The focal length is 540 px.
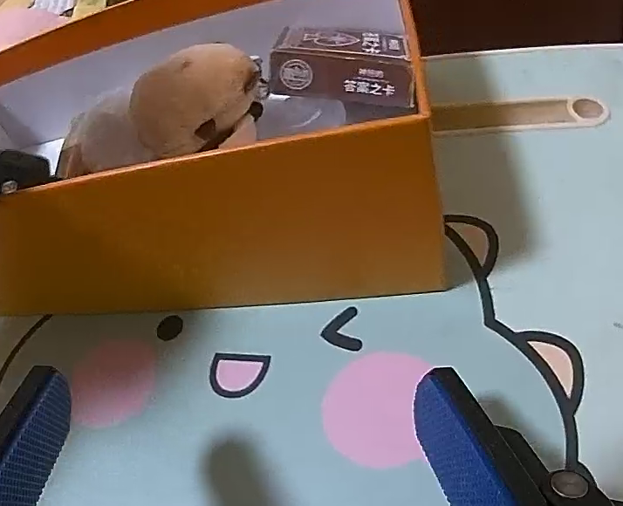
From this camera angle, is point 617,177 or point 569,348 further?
point 617,177

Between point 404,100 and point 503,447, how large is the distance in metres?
0.142

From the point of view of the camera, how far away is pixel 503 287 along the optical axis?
0.158 meters

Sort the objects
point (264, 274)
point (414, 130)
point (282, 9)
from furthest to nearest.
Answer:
point (282, 9), point (264, 274), point (414, 130)

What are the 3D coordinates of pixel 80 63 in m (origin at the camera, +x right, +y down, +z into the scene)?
(-0.111, -0.093, 0.235)

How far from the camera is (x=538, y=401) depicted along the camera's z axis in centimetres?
13.3

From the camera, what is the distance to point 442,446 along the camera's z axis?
0.102m

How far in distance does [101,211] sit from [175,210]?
0.87 inches

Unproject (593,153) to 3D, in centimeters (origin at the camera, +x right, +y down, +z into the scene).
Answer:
(10.7, -3.6, 18.0)

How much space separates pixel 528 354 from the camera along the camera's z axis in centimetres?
14.3

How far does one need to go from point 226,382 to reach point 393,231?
6.9cm

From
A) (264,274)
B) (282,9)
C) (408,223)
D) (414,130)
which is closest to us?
(414,130)

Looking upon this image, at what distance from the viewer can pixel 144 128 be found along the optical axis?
0.612ft

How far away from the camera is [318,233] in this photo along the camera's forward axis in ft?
0.466

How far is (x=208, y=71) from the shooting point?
182mm

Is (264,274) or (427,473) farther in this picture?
(264,274)

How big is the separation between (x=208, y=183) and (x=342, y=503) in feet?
0.291

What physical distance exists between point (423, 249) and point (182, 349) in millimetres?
84

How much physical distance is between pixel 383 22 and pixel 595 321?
14.4cm

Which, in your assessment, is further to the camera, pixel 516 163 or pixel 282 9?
pixel 282 9

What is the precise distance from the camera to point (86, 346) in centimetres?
18.3

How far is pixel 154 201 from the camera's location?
135 mm

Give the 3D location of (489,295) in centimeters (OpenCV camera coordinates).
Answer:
(5.4, 1.3, 15.8)
